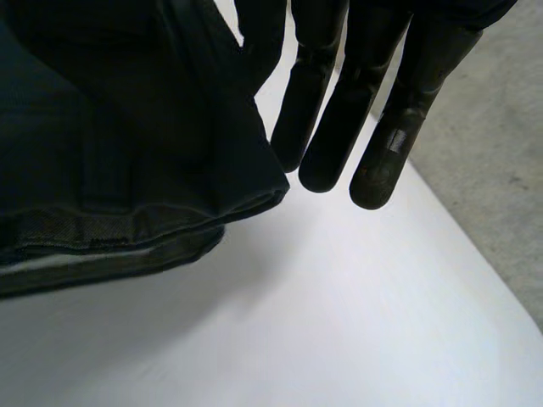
What's the depth to the spot at 360,264 in centimeters?
=> Around 31.9 cm.
What's the depth to the spot at 411,170 in centimeters?
=> Around 56.3 cm.
What's the depth to the spot at 523,132 in centimeters?
=> Around 48.8 cm.
What's the depth to the spot at 339,257 in centimeters?
=> Around 30.6 cm.
What's the depth to the spot at 524,73 in centimeters?
=> Around 47.0 cm.
